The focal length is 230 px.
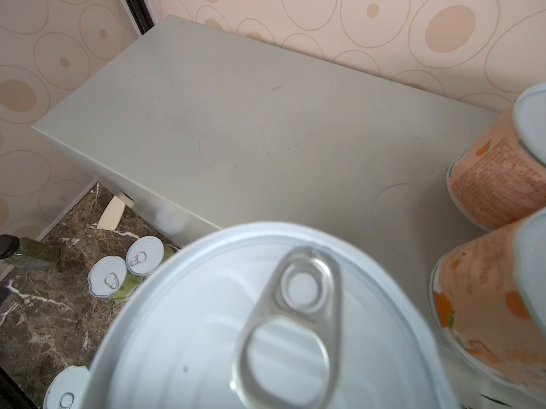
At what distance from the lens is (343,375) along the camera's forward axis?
0.079 m

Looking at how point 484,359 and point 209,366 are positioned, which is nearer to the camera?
point 209,366

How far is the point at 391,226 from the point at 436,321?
0.061 metres

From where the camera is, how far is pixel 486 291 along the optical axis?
0.110 m

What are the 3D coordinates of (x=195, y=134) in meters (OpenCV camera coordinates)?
(-0.072, -0.061, 0.211)

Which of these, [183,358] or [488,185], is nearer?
[183,358]

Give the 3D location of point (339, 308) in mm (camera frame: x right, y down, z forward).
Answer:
(28, 40, 96)

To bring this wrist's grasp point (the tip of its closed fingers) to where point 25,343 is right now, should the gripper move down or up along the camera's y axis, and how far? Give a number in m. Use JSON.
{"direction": "down", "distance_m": 0.208}

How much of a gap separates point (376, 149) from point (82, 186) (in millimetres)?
767

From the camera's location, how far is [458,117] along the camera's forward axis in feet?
0.700

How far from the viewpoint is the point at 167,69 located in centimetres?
25.2

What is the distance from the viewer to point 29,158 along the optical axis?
513 mm

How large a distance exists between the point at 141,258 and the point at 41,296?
0.249 m

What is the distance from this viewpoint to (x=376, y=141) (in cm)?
20.3

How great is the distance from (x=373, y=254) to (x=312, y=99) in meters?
0.149

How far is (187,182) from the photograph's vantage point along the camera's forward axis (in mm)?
189

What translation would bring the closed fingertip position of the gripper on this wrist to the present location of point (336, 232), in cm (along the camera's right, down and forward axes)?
(4.8, -3.0, 7.4)

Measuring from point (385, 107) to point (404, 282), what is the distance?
15.3 cm

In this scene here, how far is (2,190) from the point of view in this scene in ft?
1.623

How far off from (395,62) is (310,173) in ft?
1.112

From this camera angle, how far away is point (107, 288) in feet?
1.432

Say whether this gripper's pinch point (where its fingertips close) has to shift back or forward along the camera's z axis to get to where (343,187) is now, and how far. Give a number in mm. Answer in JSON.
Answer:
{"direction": "forward", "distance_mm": 89}

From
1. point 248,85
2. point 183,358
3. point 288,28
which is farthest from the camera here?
point 288,28

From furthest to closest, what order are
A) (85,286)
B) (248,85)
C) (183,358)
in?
(85,286) → (248,85) → (183,358)

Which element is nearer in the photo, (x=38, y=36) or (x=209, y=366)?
(x=209, y=366)

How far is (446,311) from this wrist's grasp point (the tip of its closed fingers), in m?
0.112

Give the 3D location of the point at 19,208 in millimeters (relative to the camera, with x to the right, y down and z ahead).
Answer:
(-594, 9, 535)
